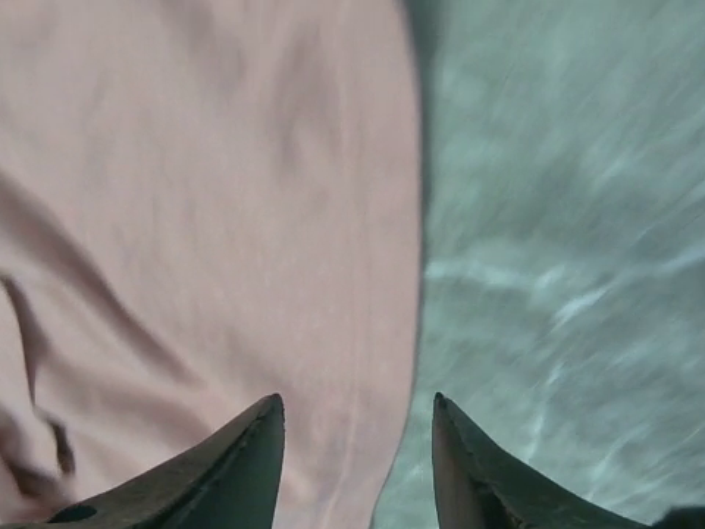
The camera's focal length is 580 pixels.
[INFO] sideways offset of the pink cloth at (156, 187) from fingertips (centimeters; count left as positive): +8.1
[INFO] jaw tips to the pink cloth forward along the gripper's pointing direction (centimeters): 10.7
